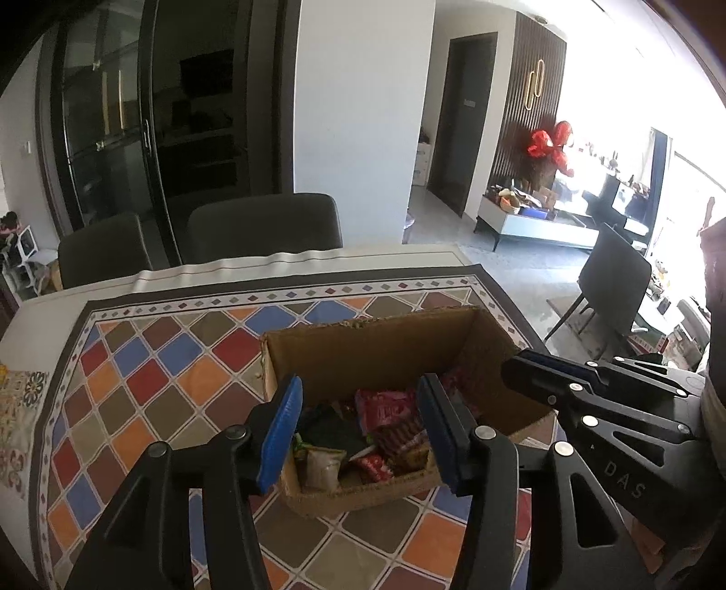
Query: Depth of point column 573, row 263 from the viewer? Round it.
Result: Estimated at 235cm.
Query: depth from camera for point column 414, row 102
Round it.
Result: Somewhere near 103cm.
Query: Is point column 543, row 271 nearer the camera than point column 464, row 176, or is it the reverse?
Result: Point column 543, row 271 is closest.
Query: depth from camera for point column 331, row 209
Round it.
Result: Estimated at 63cm.
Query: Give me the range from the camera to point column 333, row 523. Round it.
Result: The camera is 24cm from point column 333, row 523.
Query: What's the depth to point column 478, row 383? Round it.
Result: 31cm.
